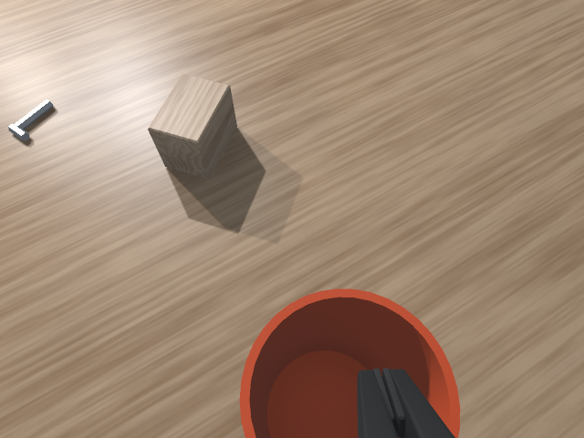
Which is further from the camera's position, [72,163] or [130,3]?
[130,3]

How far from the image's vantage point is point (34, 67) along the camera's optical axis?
33.2 cm

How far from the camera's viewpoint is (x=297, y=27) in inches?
13.91

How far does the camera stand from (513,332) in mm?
235

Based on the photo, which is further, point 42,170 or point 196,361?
point 42,170

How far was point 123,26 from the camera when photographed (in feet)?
1.164

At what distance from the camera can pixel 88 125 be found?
12.00 inches

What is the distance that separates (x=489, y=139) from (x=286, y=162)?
0.146m

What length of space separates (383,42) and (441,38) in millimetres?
48

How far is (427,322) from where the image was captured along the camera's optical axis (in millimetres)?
238

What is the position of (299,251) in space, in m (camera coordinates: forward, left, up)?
(0.258, -0.005, -0.020)

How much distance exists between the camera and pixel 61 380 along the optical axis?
8.82 inches

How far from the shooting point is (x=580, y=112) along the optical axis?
1.016 feet

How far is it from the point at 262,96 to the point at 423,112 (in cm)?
12.1

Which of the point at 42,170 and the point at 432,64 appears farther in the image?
the point at 432,64

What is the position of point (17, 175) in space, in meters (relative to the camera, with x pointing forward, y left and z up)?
(0.285, 0.186, 0.029)

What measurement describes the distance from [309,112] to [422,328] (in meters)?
0.210
